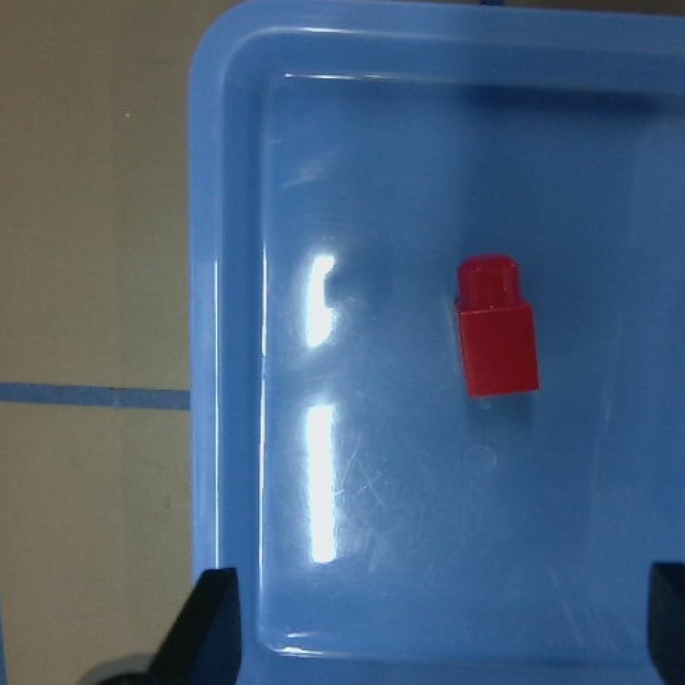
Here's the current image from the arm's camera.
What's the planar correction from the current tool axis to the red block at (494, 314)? 3.0 cm to the right, 5.5 cm up.
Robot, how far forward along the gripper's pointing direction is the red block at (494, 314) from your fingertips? 11.8 cm.
